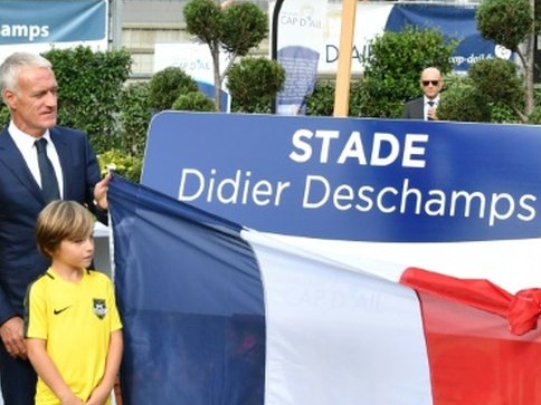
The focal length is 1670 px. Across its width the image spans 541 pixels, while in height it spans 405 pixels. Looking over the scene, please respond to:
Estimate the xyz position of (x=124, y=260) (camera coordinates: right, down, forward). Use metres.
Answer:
(-0.48, 0.19, 5.55)

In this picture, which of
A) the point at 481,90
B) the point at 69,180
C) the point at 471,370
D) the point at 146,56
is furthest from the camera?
the point at 146,56

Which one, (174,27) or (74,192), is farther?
(174,27)

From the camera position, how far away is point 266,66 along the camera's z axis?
10.9 m

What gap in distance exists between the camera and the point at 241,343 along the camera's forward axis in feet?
17.6

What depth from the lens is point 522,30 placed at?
23.8 feet

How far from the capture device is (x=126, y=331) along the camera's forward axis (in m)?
5.57

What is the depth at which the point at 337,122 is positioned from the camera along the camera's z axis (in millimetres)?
5601

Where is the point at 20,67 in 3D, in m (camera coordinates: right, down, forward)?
(-0.88, -0.48, 5.93)

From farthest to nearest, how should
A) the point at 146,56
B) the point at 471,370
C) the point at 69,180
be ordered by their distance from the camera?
the point at 146,56 → the point at 69,180 → the point at 471,370

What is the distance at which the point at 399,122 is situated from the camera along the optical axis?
5.50m

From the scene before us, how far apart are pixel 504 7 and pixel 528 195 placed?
1886mm

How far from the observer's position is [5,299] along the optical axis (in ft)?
19.3

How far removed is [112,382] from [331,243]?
2.83 feet

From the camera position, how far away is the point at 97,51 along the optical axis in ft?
61.1

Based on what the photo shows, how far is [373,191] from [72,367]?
1162 millimetres

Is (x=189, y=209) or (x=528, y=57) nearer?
(x=189, y=209)

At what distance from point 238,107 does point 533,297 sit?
7.20 m

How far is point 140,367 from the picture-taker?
5523 millimetres

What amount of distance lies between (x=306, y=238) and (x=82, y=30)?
533 inches

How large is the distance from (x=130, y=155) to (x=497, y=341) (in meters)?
13.6

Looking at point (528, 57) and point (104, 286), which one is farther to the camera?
point (528, 57)

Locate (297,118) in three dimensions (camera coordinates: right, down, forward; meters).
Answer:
(0.09, -0.28, 5.66)
